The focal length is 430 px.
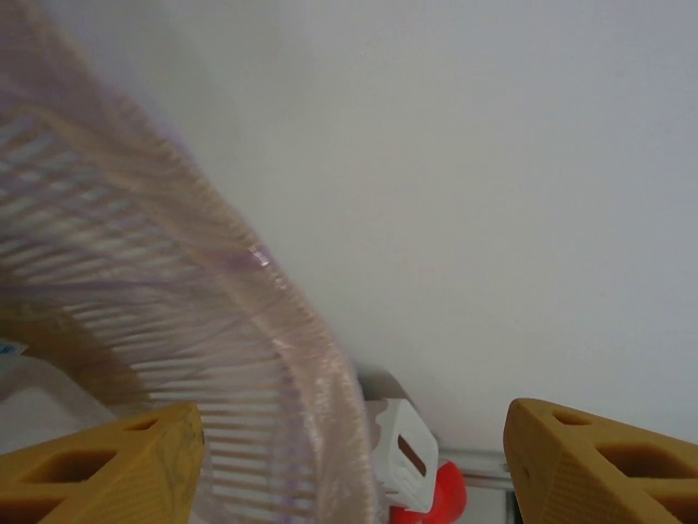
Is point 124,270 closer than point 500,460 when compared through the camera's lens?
Yes

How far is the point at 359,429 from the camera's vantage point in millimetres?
157

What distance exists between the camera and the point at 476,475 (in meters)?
0.937

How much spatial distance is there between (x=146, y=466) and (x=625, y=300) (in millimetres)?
502

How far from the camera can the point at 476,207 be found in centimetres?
38.8

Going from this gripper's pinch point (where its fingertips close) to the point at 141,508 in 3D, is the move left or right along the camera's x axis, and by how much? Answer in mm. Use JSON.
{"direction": "left", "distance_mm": 35}

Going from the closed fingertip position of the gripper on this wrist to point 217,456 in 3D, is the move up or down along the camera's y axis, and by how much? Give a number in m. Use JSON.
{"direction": "down", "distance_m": 0.048}

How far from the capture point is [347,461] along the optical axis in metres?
0.157

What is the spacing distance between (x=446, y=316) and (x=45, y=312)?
1.466 feet

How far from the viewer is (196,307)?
0.149 metres

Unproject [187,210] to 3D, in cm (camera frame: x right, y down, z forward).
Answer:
(-4.3, -1.4, 11.7)

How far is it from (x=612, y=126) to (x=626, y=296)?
21.7cm

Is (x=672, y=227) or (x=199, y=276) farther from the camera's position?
(x=672, y=227)

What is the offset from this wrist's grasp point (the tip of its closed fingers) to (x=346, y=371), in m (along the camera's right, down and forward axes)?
(-0.001, 0.005, 0.063)

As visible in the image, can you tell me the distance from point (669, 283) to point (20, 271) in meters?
0.511

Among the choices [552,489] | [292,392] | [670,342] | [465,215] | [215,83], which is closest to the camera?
[552,489]

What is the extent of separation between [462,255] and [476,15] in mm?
235

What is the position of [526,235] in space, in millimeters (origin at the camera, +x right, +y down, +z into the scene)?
(171, -25, 401)

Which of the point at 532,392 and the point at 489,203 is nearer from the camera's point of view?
the point at 489,203

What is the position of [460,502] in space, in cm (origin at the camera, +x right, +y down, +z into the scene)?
(23.1, 47.6, 84.3)

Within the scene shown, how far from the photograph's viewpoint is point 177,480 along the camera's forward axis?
0.270 feet

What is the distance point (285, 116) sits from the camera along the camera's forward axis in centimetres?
35.4

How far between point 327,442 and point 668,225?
0.363 meters

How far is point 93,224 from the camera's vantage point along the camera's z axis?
0.125 meters

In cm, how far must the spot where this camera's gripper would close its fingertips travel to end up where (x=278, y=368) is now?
6.9

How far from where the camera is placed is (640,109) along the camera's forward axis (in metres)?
0.292

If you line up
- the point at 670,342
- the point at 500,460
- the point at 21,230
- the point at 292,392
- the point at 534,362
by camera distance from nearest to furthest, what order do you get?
1. the point at 21,230
2. the point at 292,392
3. the point at 670,342
4. the point at 534,362
5. the point at 500,460
